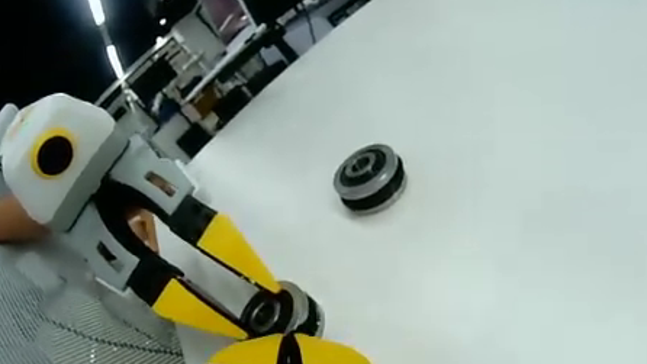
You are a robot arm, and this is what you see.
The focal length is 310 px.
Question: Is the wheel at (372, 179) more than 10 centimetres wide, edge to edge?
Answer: no

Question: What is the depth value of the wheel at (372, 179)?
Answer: 16.3 centimetres

